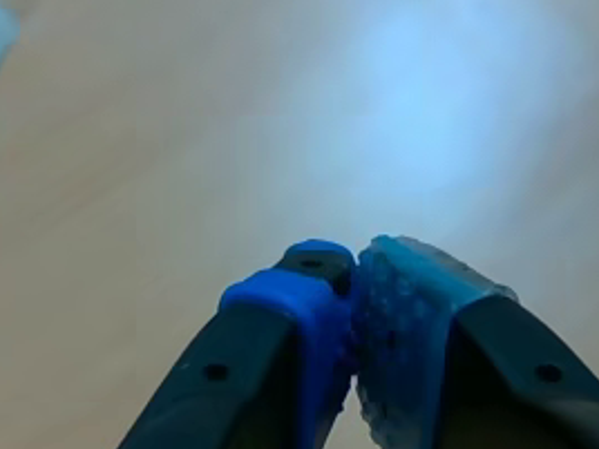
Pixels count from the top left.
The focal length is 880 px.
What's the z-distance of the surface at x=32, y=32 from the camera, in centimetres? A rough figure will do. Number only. 35
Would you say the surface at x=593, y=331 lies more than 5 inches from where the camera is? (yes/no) yes
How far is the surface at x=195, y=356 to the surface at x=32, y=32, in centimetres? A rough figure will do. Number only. 29
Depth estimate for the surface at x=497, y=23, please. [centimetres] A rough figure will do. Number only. 33
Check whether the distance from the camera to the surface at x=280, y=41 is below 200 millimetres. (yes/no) no
